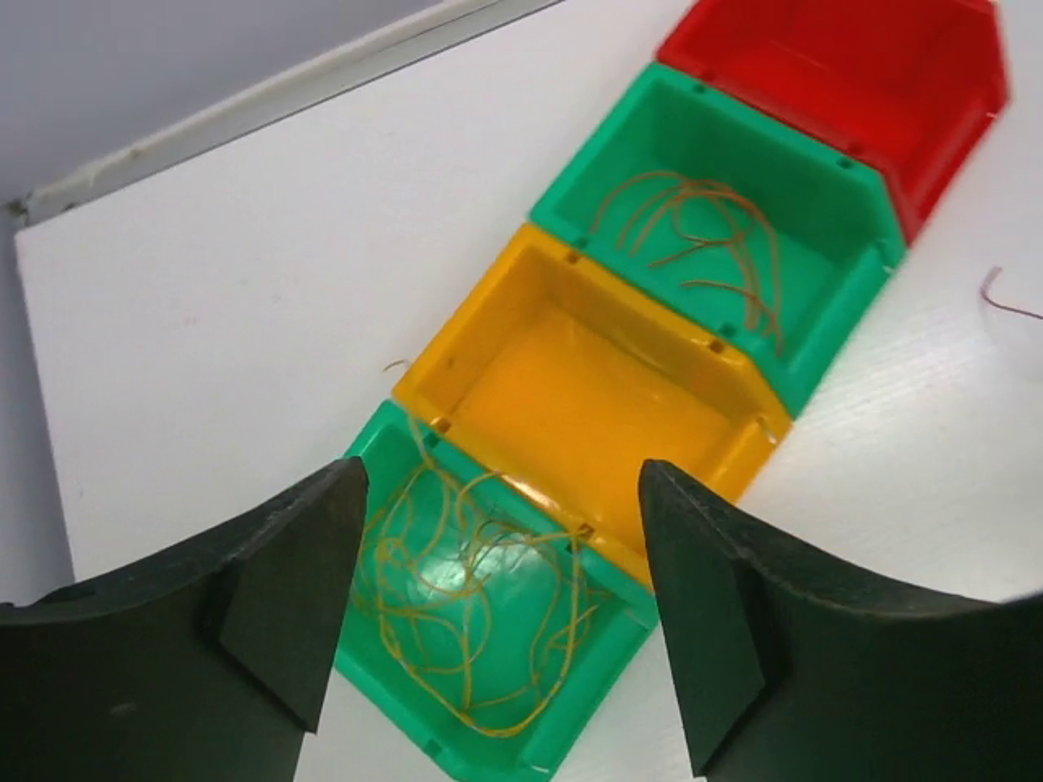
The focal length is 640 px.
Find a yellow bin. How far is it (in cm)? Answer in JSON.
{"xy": [559, 375], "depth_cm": 40.0}
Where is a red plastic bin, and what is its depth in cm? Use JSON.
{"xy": [897, 82], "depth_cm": 39.9}
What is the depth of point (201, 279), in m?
0.454
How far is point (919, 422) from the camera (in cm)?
36.9
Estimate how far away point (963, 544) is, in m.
0.352
